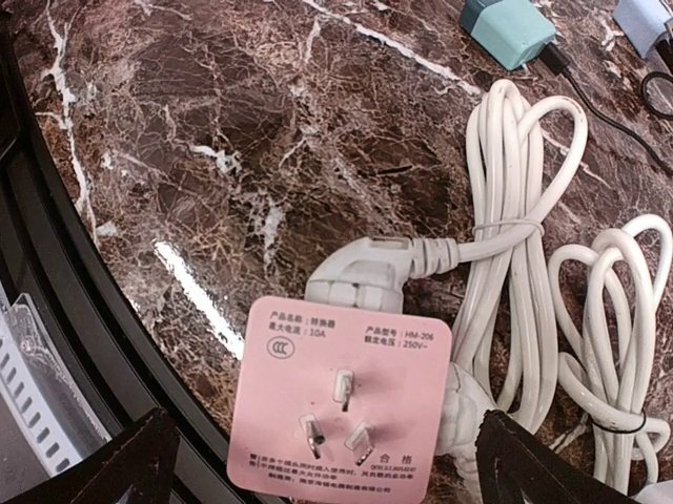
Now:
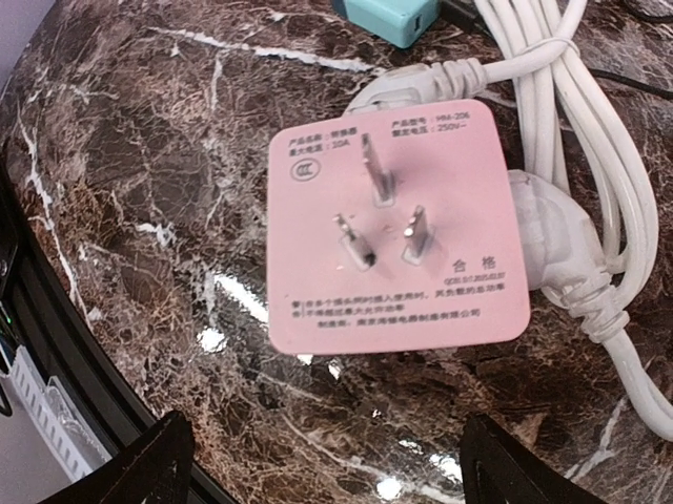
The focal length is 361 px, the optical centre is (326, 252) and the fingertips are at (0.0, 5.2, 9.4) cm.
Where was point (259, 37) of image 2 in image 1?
[361, 17]
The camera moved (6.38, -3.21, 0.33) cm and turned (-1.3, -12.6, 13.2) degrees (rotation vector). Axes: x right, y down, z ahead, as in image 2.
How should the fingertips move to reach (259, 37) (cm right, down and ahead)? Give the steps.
In image 1: (361, 17)
Lens distortion: significant, but it mostly cancels in the depth
Without the rotation = (361, 17) rotated by (1.3, 12.6, -13.2) degrees = (385, -13)
Shift in x = 385 - 259 = 126 px
Pixels from centre = 385 - 326 = 59 px
Depth = (focal length * move right - pixels from centre * move ahead) / shift = (361 * 6.38 - 59 * 0.33) / 126 = (2303.18 - 19.47) / 126 = 2283.71 / 126 = 18.1 cm
Right of the camera ~ -3.9 cm
Down from the camera ~ -12.5 cm
From the fingertips = (right, down, depth) - fingertips = (-3.9, -12.5, 18.1) - (0.0, 5.2, 9.4) = (-3.9, -17.7, 8.7) cm
Would the fingertips close on that exact spot? no
